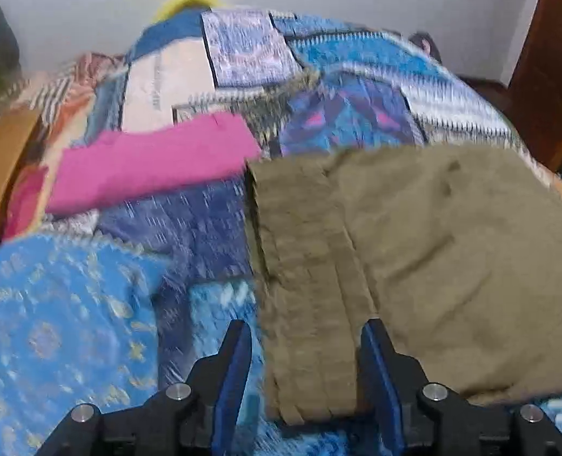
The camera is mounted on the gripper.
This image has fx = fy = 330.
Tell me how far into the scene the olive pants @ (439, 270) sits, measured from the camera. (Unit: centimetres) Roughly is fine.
17
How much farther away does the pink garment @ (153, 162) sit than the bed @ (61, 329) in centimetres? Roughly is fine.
16
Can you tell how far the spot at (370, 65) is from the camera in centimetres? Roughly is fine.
47
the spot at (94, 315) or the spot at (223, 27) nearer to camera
spot at (94, 315)
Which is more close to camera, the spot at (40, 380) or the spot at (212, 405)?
spot at (212, 405)
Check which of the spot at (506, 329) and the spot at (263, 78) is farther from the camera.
spot at (263, 78)
